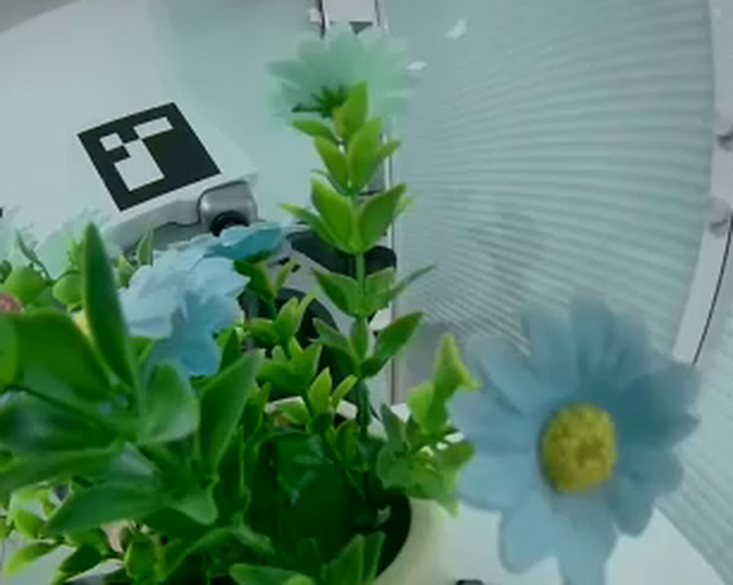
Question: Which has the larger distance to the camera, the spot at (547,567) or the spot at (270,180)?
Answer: The spot at (270,180)

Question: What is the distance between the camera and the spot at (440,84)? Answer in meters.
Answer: 1.0 meters

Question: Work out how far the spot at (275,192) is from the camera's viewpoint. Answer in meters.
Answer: 2.2 meters

